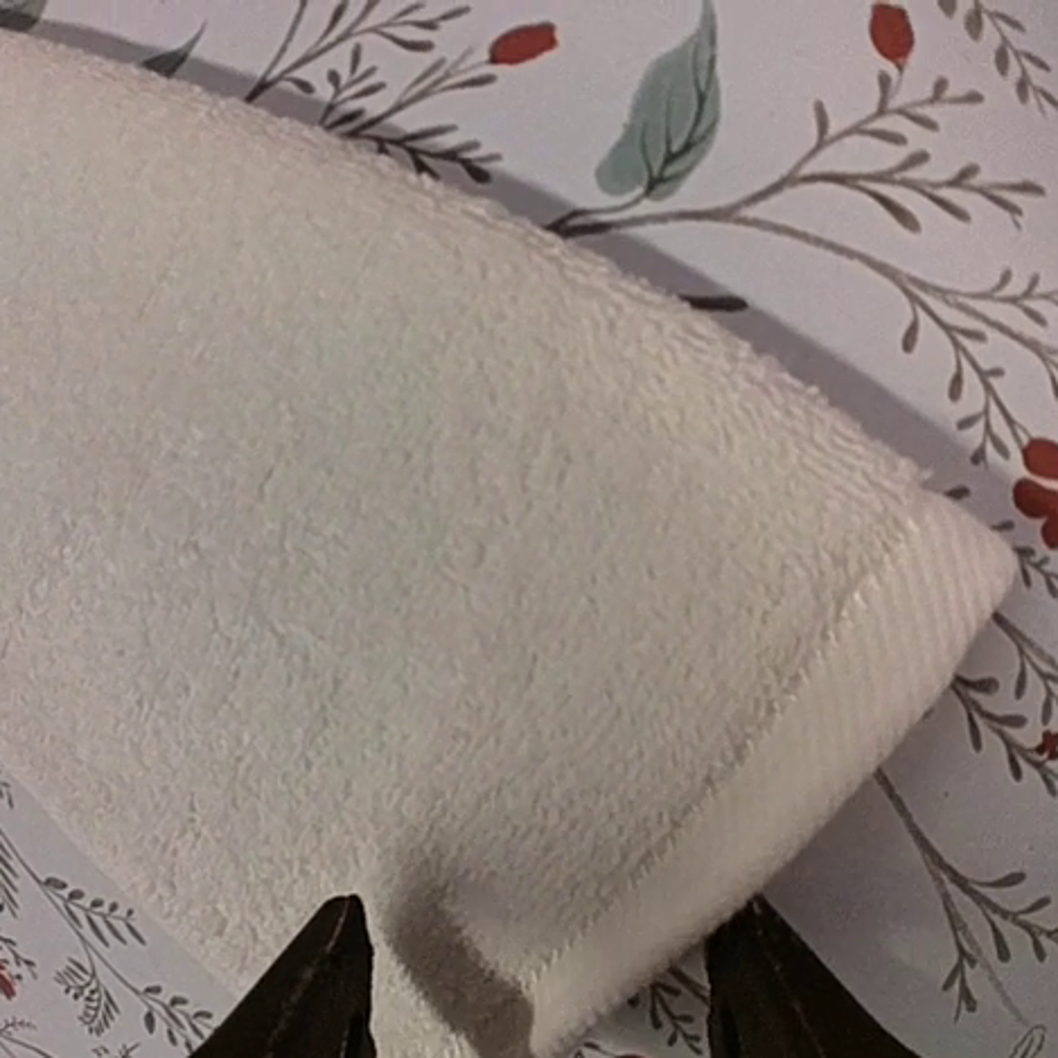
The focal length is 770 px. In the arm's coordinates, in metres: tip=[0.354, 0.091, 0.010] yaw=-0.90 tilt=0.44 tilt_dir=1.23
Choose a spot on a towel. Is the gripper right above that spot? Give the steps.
Towel: pixel (350, 542)
Where the gripper would land: (541, 929)
Error right in the image: about -0.023 m
Error up in the image: about 0.051 m
Image right, in the arm's axes = (cos(yaw), sin(yaw)) = (cos(-0.90), sin(-0.90)) = (0.622, -0.783)
Image up, in the arm's axes = (-sin(yaw), cos(yaw)) = (0.783, 0.622)
Move = error right * image right + error up * image up = -0.023 * (0.622, -0.783) + 0.051 * (0.783, 0.622) = (0.026, 0.050) m
New position = tip + move = (0.354, 0.091) + (0.026, 0.050) = (0.380, 0.141) m
Distance to move = sqrt(0.026^2 + 0.050^2) = 0.056 m
Lined up (within 0.02 m)? 0.056 >= 0.02, so no
